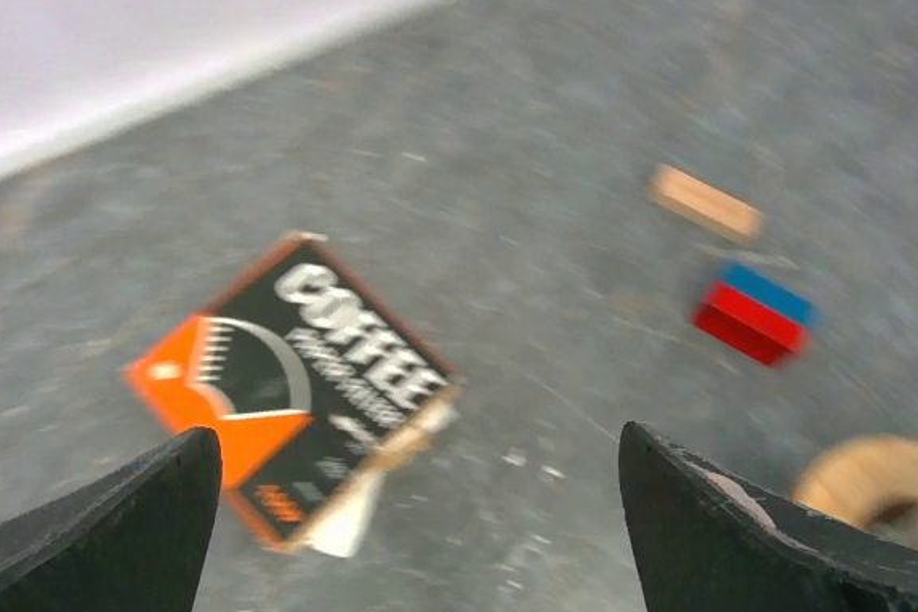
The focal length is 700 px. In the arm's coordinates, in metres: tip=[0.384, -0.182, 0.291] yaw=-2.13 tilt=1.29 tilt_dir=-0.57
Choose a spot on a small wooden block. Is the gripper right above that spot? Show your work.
Small wooden block: pixel (681, 193)
Where the gripper would land: (400, 575)
Error right in the picture ≈ 0.200 m
Error up in the picture ≈ 0.260 m
Picture right, in the arm's axes = (cos(yaw), sin(yaw)) = (cos(-2.13), sin(-2.13)) = (-0.531, -0.848)
Picture up, in the arm's axes = (-sin(yaw), cos(yaw)) = (0.848, -0.531)
Move = error right × picture right + error up × picture up = 0.200 × (-0.531, -0.848) + 0.260 × (0.848, -0.531) = (0.114, -0.308) m
Target = tip + move = (0.384, -0.182) + (0.114, -0.308) = (0.498, -0.490) m
Distance to move = √(0.114² + (-0.308)²) = 0.328 m
Lined up (within 0.02 m)? 0.328 ≥ 0.02, so no
